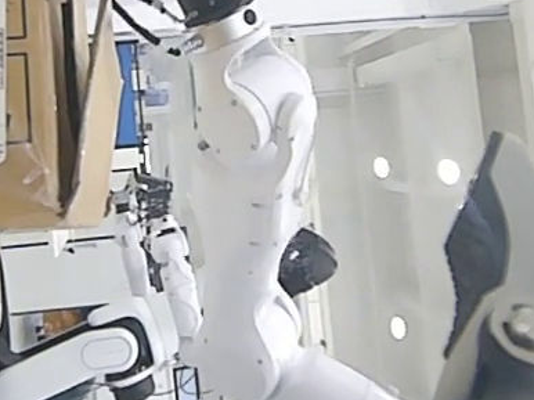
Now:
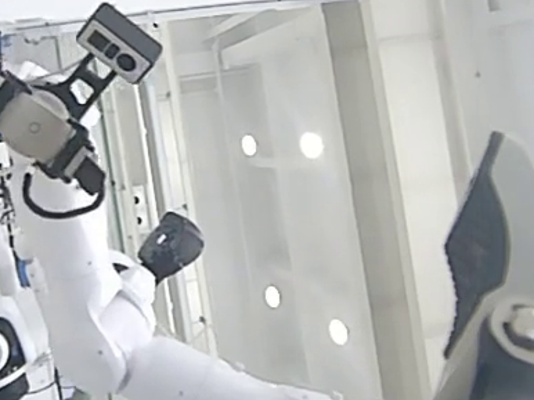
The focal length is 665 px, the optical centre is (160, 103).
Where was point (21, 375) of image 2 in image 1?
[148, 376]
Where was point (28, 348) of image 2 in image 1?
[157, 349]
